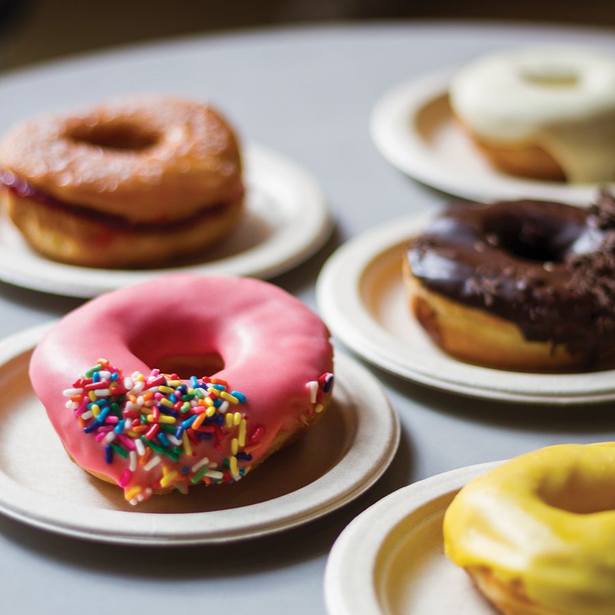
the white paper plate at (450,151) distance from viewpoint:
636 mm
